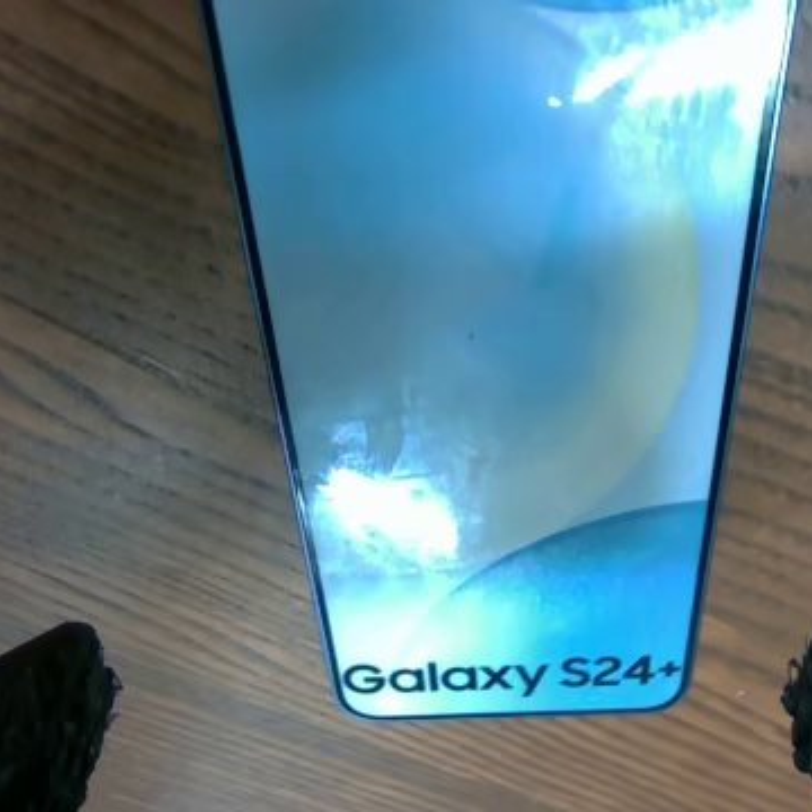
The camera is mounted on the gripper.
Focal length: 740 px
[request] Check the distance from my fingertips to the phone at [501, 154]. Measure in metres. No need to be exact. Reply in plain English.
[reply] It's 0.07 m.
